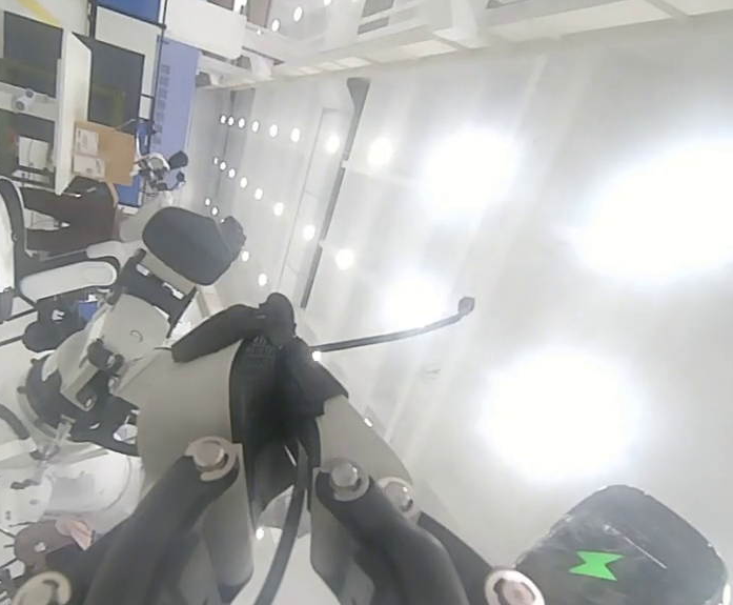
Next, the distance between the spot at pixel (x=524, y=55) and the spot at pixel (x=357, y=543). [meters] Roughly 4.858 m in a straight line.
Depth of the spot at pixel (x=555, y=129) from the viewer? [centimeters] The camera is 400.1 cm from the spot at pixel (x=555, y=129).
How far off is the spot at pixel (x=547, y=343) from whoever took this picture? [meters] Close to 3.794 m.
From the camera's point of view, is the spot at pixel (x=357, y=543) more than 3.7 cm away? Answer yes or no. Yes.
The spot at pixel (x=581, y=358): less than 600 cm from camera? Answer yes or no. Yes.
